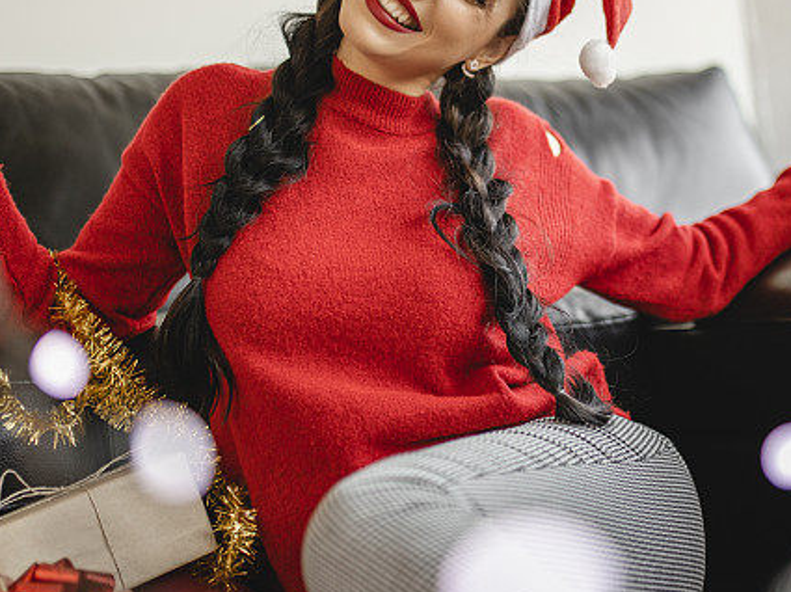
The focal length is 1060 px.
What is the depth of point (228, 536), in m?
1.062
